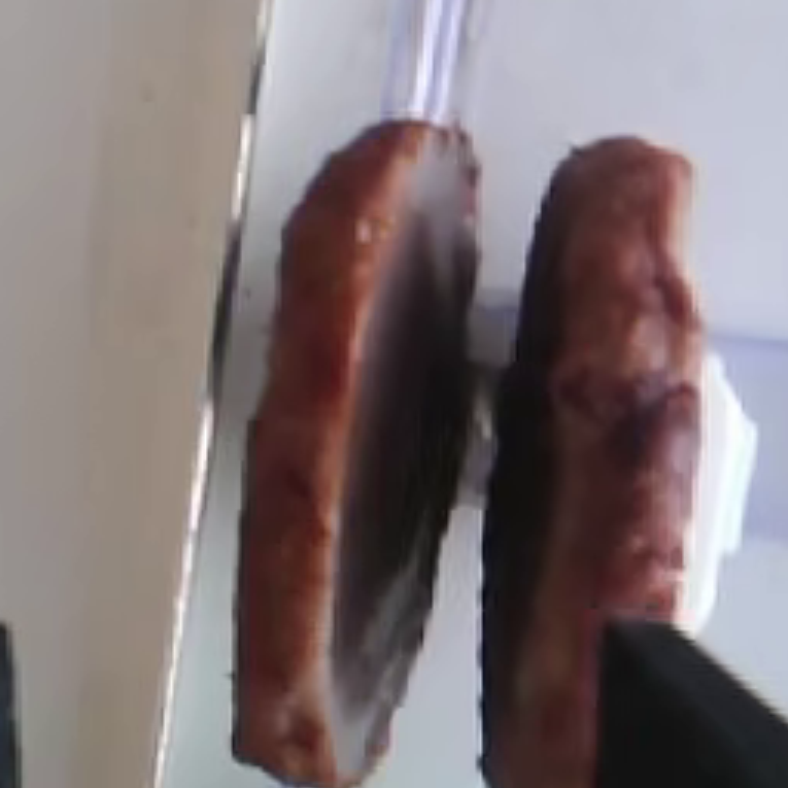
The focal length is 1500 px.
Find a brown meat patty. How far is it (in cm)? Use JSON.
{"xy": [366, 412], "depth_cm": 17.3}
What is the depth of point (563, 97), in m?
0.244
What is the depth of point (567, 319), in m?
0.168
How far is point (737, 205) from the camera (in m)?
0.245
